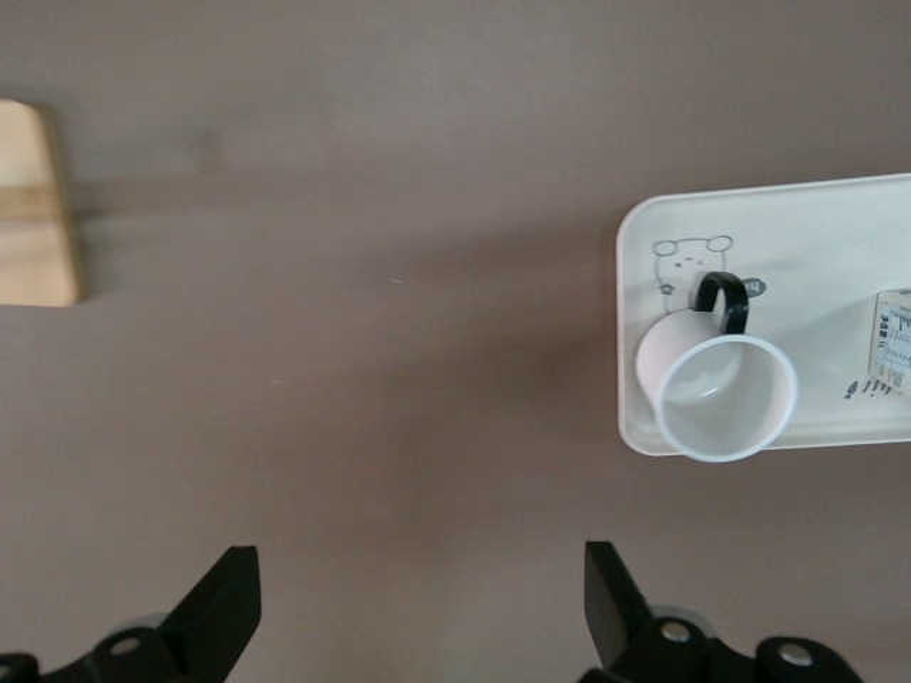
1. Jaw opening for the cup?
3.5 inches
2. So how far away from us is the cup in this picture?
18.2 inches
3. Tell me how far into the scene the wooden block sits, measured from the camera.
17.8 inches
